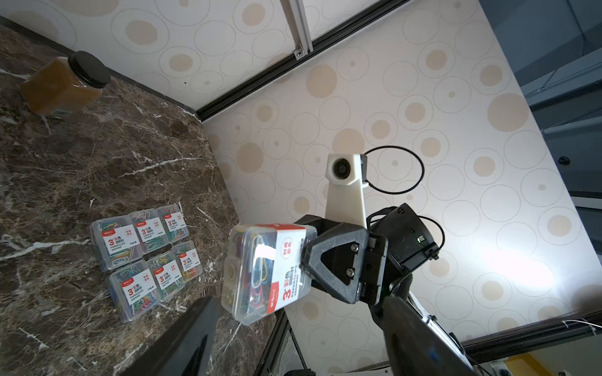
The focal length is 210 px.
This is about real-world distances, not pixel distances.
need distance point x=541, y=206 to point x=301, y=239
844 millimetres
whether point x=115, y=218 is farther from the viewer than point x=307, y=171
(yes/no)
no
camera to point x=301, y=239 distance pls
148 millimetres
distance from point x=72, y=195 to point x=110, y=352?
210 millimetres
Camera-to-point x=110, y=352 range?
276 millimetres
